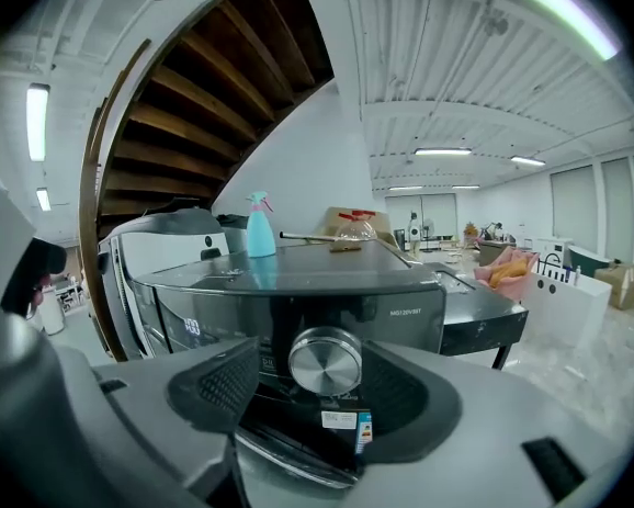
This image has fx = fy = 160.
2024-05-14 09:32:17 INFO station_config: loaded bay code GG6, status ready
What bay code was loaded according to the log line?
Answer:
GG6
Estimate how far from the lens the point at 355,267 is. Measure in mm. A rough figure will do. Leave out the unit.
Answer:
167
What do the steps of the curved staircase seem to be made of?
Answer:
Brown wood
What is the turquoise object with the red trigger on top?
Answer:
It is a spray bottle.
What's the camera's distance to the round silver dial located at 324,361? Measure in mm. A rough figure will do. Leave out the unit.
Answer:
120
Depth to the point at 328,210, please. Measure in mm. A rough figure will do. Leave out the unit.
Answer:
1617
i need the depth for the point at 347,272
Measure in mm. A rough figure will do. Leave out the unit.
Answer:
151
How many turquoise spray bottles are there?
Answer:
One
